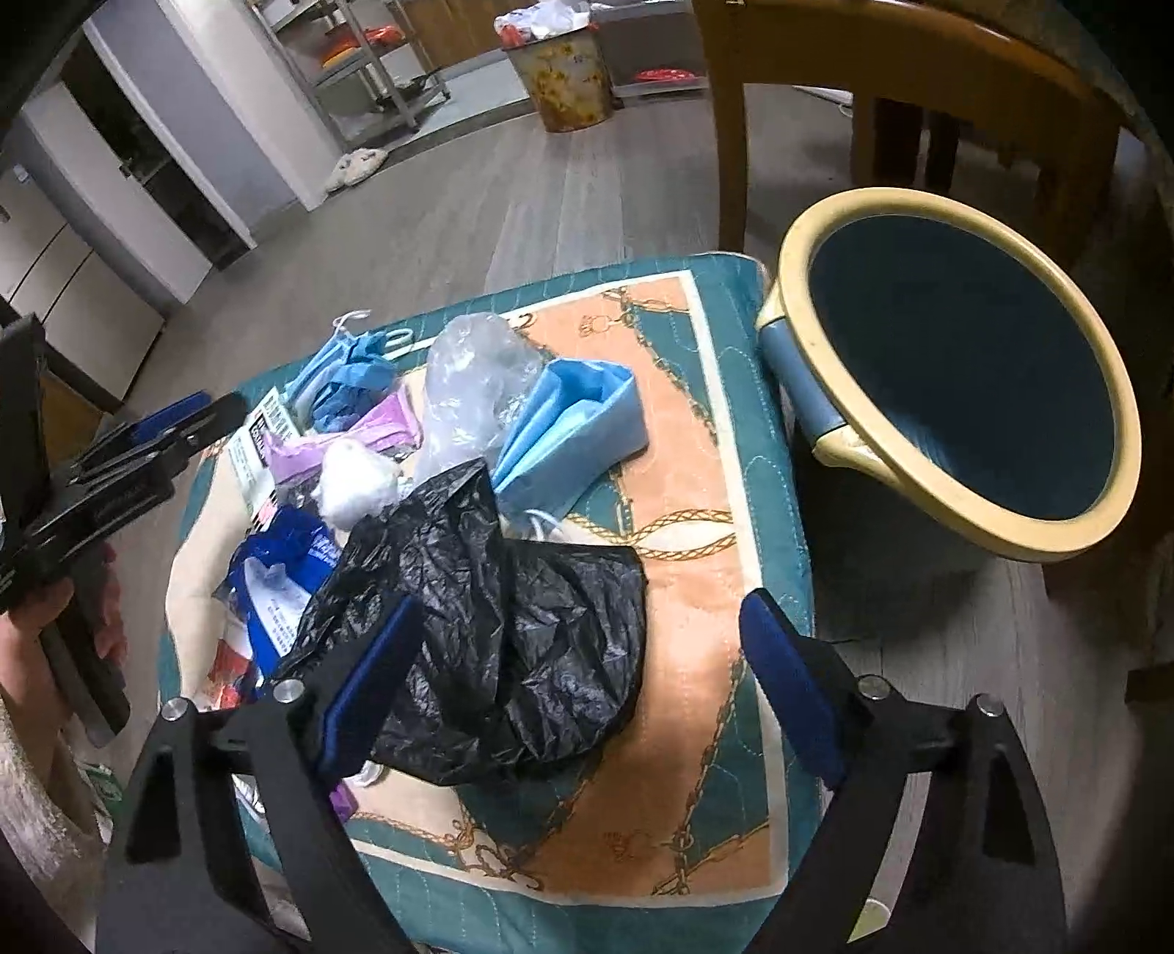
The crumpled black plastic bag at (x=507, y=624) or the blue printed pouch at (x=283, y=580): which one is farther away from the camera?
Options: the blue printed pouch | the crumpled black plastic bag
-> the blue printed pouch
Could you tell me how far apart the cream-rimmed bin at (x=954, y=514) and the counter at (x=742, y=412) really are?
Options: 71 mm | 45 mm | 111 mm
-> 111 mm
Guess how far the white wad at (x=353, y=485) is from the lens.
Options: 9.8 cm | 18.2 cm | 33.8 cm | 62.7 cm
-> 18.2 cm
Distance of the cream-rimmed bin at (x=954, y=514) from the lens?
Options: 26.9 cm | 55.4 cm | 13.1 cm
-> 13.1 cm
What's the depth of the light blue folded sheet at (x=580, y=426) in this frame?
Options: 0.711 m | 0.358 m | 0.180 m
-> 0.180 m
